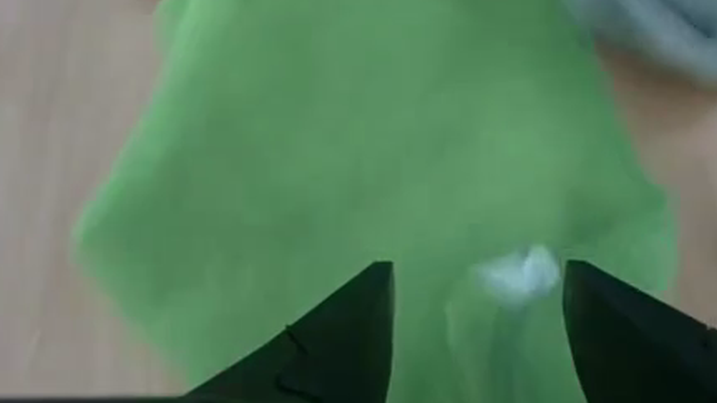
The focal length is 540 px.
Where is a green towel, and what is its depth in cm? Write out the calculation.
Location: (380, 110)
Endpoints: (100, 190), (663, 190)
Size in the image = 663 - 100 = 563 px
Physical size ~ 17.1 cm
Distance = focal length * physical size / size in the image = 540 * 17.1 / 563 = 16.4 cm
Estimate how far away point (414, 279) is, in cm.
15.1
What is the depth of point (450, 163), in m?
0.163
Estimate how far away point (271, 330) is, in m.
0.146
